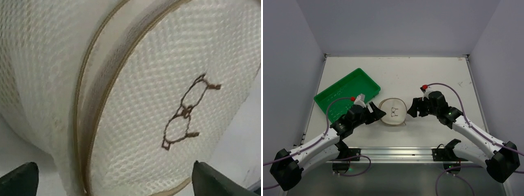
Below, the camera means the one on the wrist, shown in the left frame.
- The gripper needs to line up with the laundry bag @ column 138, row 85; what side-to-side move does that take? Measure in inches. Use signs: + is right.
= 0.4
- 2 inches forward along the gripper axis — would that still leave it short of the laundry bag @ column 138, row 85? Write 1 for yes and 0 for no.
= 0
